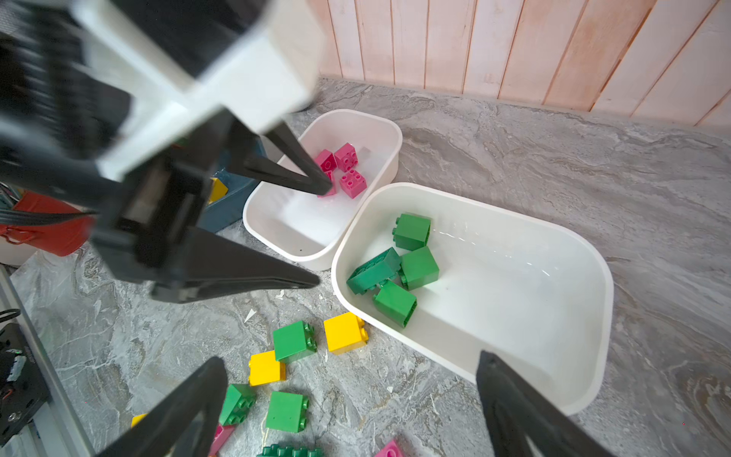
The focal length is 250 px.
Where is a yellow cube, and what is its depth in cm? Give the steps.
Position in the image: (346, 334)
Endpoints: (326, 339), (362, 326)
Apparent size = √((362 - 326)² + (339 - 326)²) = 38 px
Physical size ≈ 4.3 cm
Depth = focal length × physical size / apparent size = 250 × 4.3 / 38 = 28.3 cm
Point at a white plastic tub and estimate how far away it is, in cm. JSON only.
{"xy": [519, 299], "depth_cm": 28.4}
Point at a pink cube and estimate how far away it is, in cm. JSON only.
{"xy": [354, 184], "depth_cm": 39.5}
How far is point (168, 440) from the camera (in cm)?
6.4
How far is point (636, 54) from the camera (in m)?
0.340
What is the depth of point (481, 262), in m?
0.312
